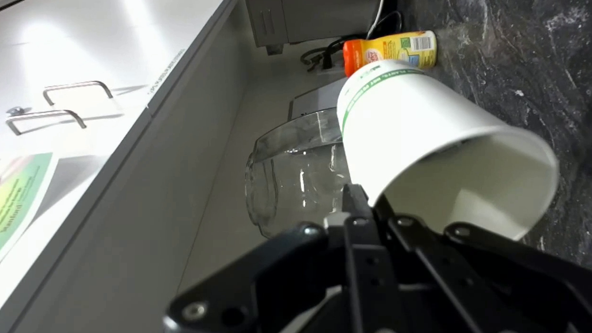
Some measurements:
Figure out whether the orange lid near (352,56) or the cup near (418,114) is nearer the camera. The cup.
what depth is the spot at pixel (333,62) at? About 46.7 inches from the camera.
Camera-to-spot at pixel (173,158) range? About 26.3 inches.
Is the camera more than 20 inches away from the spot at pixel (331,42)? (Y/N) Y
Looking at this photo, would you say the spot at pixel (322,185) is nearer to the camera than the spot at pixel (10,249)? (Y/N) N
